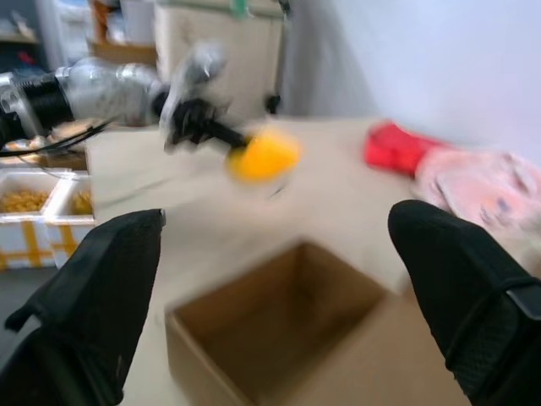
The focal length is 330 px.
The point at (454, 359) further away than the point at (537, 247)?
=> No
